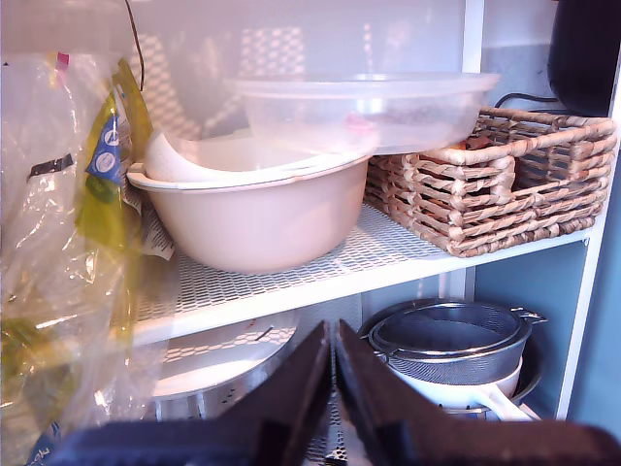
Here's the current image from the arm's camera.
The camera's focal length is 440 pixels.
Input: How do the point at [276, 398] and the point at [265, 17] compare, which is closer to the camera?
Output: For the point at [276, 398] versus the point at [265, 17], closer to the camera is the point at [276, 398].
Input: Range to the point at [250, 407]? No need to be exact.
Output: The depth of the point at [250, 407] is 8cm.
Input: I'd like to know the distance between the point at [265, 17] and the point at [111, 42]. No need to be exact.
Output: A straight line from the point at [265, 17] to the point at [111, 42] would be 19cm long.
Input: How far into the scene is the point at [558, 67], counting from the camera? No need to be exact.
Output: The z-distance from the camera to the point at [558, 67] is 65cm.
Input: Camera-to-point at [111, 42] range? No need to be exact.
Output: The depth of the point at [111, 42] is 53cm.
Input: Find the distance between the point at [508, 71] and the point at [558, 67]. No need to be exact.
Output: Going straight from the point at [508, 71] to the point at [558, 67] covers 7cm.
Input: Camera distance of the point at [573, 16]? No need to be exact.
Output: The distance between the lens and the point at [573, 16] is 62cm.
